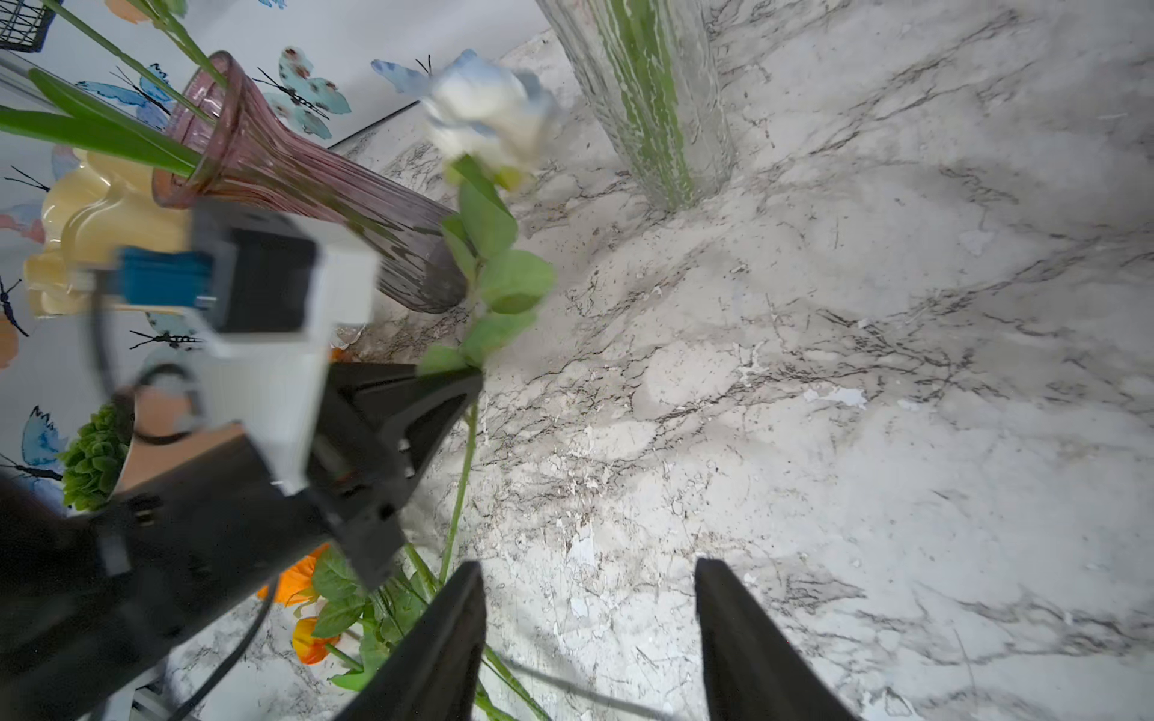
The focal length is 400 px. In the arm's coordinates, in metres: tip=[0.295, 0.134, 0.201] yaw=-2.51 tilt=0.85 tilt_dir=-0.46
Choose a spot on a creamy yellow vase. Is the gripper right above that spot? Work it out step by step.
Creamy yellow vase: at (102, 214)
Where the gripper would land: (721, 517)
Error right in the picture ≈ -0.362 m
Error up in the picture ≈ 0.183 m
Picture right, in the arm's axes = (cos(yaw), sin(yaw)) = (cos(-2.51), sin(-2.51)) = (-0.807, -0.590)
Picture up, in the arm's axes = (-sin(yaw), cos(yaw)) = (0.590, -0.807)
Move = error right × picture right + error up × picture up = -0.362 × (-0.807, -0.590) + 0.183 × (0.590, -0.807) = (0.400, 0.066) m
Goal = tip + move = (0.295, 0.134) + (0.400, 0.066) = (0.695, 0.200) m
Length of the move = √(0.400² + 0.066²) = 0.405 m
Lined up (within 0.02 m)? 0.405 ≥ 0.02, so no
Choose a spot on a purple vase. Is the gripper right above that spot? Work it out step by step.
Purple vase: at (266, 169)
Where the gripper would land: (721, 517)
Error right in the picture ≈ -0.230 m
Error up in the picture ≈ 0.195 m
Picture right, in the arm's axes = (cos(yaw), sin(yaw)) = (cos(-2.51), sin(-2.51)) = (-0.807, -0.590)
Picture up, in the arm's axes = (-sin(yaw), cos(yaw)) = (0.590, -0.807)
Move = error right × picture right + error up × picture up = -0.230 × (-0.807, -0.590) + 0.195 × (0.590, -0.807) = (0.301, -0.022) m
Goal = tip + move = (0.295, 0.134) + (0.301, -0.022) = (0.596, 0.112) m
Length of the move = √(0.301² + (-0.022)²) = 0.302 m
Lined up (within 0.02 m)? 0.302 ≥ 0.02, so no
